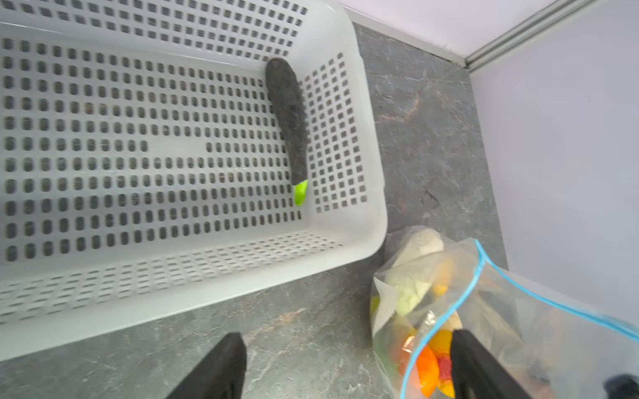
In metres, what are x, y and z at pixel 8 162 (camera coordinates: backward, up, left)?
(-0.236, 0.027, 0.237)

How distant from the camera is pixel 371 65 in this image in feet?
1.542

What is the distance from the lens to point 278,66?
333 millimetres

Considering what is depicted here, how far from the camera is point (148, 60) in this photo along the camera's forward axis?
0.293 m

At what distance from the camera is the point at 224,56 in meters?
0.325

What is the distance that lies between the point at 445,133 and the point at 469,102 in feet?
0.488

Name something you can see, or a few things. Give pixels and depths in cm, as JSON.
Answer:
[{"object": "white perforated basket", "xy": [370, 160], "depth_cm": 29.1}]

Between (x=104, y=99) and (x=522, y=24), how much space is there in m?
0.752

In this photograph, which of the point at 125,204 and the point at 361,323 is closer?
the point at 125,204

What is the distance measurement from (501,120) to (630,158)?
235mm

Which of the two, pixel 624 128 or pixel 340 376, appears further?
pixel 624 128

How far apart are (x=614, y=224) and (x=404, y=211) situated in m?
0.409

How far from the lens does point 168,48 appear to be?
0.298m

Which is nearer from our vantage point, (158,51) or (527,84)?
(158,51)

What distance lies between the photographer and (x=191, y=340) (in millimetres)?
280

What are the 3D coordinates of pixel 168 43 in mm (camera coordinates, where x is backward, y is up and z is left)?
(-295, 148, 152)

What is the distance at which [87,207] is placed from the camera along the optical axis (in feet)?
0.829

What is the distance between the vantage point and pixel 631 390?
133 millimetres
